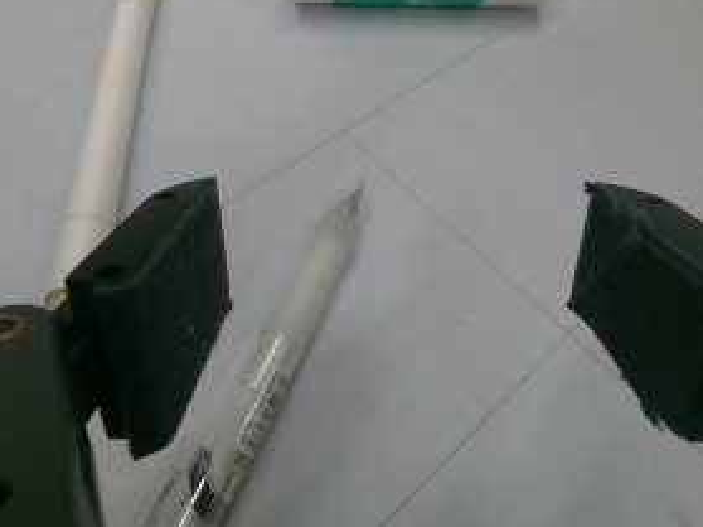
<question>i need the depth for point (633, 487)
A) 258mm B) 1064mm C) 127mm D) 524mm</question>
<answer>C</answer>
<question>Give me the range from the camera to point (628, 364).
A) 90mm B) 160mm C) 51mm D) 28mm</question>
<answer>A</answer>
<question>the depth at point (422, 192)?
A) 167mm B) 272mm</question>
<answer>A</answer>
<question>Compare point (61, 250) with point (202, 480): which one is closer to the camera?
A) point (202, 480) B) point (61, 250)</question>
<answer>A</answer>
